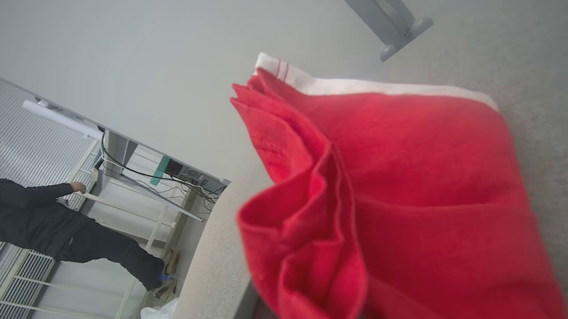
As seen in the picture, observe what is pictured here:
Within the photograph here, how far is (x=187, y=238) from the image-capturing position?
84.44 inches

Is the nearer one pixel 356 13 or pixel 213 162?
pixel 356 13

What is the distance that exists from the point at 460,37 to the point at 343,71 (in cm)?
44.3

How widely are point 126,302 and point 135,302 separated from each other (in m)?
0.07

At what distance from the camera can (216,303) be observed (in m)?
0.33

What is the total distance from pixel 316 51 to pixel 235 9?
19.6 cm

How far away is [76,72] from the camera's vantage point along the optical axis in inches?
34.12

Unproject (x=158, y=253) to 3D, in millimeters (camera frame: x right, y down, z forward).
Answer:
(-1175, 882, 2300)

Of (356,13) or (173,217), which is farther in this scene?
(173,217)

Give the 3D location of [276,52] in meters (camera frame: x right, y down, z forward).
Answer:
(-0.019, -0.260, 0.631)

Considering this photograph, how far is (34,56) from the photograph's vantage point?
0.85 meters

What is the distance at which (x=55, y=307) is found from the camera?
6.198 ft

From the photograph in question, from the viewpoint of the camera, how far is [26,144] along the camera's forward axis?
7.126 feet

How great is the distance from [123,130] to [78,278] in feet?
5.81

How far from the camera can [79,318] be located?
1924 mm

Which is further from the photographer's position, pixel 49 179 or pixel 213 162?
pixel 49 179

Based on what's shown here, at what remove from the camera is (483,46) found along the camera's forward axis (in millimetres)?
170
